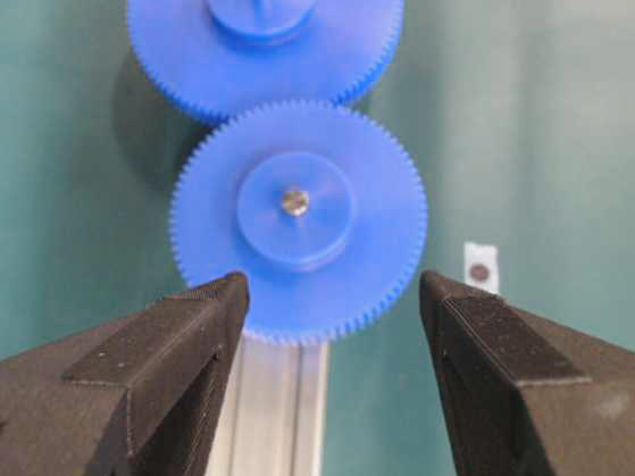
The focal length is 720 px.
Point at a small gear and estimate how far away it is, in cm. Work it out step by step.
Pixel: (301, 198)
Endpoints: (207, 140), (395, 299)
Size in the image = √((395 - 207)² + (299 - 140)²) = 246 px
Physical size ≈ 12.0 cm
Depth = focal length · physical size / size in the image = 720 · 12.0 / 246 = 35.1 cm
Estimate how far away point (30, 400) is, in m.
0.094
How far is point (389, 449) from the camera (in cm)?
35.6
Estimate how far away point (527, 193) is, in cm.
40.8
